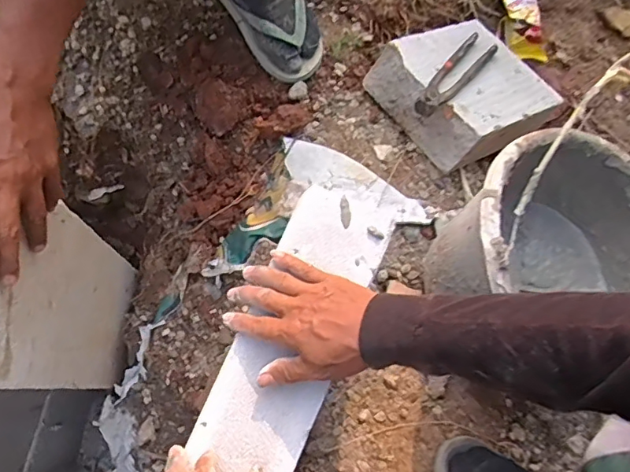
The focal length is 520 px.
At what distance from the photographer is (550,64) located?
3.083ft

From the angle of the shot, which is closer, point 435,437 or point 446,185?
point 435,437

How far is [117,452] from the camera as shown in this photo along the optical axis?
0.806 meters

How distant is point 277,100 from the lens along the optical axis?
0.817m

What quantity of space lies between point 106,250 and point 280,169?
0.272m

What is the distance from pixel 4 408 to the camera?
29.79 inches

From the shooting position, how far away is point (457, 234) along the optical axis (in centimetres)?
64.1

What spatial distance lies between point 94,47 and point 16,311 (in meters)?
0.509

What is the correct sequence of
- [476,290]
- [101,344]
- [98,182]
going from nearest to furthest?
[476,290] → [101,344] → [98,182]

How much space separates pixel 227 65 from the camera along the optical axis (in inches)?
32.34

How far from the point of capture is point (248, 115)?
81.2 cm

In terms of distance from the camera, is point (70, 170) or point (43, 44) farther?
point (70, 170)

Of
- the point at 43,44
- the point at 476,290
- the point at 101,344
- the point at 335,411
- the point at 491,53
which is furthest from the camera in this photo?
the point at 491,53

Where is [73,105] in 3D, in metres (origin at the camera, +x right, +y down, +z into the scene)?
(-0.396, -0.214, 0.831)

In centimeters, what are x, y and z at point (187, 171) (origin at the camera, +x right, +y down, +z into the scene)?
(-20.0, -9.9, 79.9)

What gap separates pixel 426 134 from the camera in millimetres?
759

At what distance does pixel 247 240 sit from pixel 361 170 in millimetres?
185

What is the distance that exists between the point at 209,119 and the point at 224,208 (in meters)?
0.135

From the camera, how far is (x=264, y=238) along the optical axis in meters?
0.697

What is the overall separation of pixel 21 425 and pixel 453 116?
795 mm

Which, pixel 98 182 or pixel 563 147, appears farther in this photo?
pixel 98 182

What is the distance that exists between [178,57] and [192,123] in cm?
10.9

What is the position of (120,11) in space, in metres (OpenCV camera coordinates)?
(-0.300, -0.346, 0.792)
